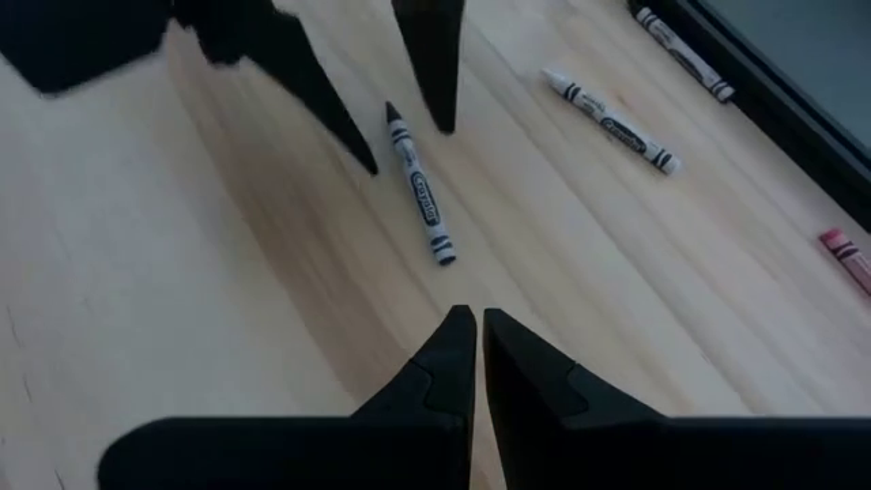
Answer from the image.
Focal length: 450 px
[request] If the box drawn around the grey crayon at (433, 219) is expanded until it covers the maroon crayon at (839, 244) too, which vertical edge of the box stays where it was, the right or left one?
[reply] left
[request] If tape were laid horizontally from the left edge of the picture, which would it reach only using more tape, the grey crayon at (433, 219) or the maroon crayon at (839, 244)?
[reply] the maroon crayon
